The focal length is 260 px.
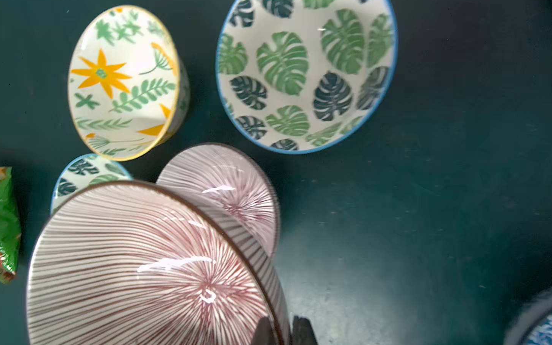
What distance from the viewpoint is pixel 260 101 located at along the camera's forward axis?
219 millimetres

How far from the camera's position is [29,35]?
13.63 inches

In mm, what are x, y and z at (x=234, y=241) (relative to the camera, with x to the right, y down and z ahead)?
(-12, 20, 76)

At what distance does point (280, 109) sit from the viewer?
0.739 ft

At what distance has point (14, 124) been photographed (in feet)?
1.18

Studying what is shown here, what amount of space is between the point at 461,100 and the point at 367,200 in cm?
9.8

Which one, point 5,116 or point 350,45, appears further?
point 5,116

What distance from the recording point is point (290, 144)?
18.8 centimetres

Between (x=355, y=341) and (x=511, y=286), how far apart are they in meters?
0.13

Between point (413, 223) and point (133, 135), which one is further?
point (133, 135)

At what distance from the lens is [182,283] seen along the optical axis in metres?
0.13

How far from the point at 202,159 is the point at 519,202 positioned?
23.5cm

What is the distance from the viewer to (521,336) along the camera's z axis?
0.493 feet

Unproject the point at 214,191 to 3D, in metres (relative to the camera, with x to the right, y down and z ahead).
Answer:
(-0.047, 0.014, 0.196)

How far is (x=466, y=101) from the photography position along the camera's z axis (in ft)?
0.65

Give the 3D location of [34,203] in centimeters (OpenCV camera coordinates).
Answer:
(-33.5, 4.1, 35.0)

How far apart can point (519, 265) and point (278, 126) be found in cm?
20.6

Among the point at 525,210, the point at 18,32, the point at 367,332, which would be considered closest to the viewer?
the point at 525,210

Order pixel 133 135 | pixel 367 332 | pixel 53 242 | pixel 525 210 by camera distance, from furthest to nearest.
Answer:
pixel 133 135
pixel 367 332
pixel 525 210
pixel 53 242

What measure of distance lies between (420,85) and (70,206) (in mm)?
236

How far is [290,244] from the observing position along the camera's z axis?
0.24 meters

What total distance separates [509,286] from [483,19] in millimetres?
186

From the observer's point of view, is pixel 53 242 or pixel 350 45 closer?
pixel 53 242
